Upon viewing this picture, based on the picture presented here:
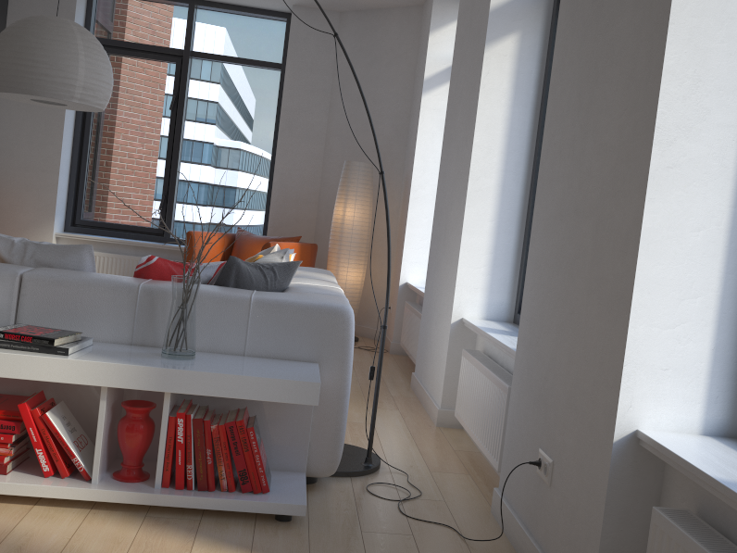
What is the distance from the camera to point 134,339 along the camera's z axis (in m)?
3.07

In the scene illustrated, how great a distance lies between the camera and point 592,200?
2464 mm

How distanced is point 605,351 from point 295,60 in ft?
20.2

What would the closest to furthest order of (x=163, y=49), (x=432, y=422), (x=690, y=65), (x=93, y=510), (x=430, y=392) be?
(x=690, y=65) < (x=93, y=510) < (x=432, y=422) < (x=430, y=392) < (x=163, y=49)

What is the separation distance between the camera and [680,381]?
2125 millimetres

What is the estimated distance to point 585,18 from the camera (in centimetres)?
271

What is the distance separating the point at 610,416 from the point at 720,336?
0.36 metres

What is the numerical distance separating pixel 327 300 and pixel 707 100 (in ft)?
5.41

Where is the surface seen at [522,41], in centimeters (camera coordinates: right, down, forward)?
(82, -125, 432)

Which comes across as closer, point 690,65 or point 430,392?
point 690,65

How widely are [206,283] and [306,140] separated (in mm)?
4549

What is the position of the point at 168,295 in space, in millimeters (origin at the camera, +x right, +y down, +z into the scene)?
(-743, 68, 3081)

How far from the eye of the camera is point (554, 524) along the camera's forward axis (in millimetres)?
2495

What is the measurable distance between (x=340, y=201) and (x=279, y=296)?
3923 millimetres

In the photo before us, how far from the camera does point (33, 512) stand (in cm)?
269

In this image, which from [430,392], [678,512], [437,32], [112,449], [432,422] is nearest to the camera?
[678,512]

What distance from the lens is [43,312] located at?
9.97 ft

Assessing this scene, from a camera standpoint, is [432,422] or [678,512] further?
[432,422]

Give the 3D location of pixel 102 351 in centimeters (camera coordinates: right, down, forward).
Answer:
(-92, 26, 288)

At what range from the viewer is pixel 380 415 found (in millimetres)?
4544

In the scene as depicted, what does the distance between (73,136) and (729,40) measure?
23.3ft

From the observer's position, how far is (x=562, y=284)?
2656 mm
